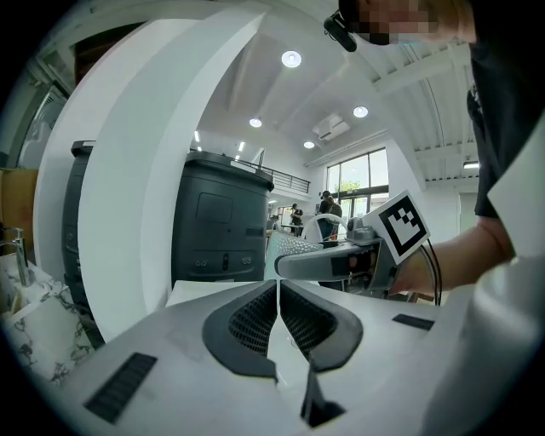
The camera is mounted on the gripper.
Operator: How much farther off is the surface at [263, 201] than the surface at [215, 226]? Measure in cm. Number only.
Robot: 17.1
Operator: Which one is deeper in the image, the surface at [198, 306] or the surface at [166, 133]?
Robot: surface at [166, 133]
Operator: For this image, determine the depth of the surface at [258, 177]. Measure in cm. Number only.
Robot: 63.6
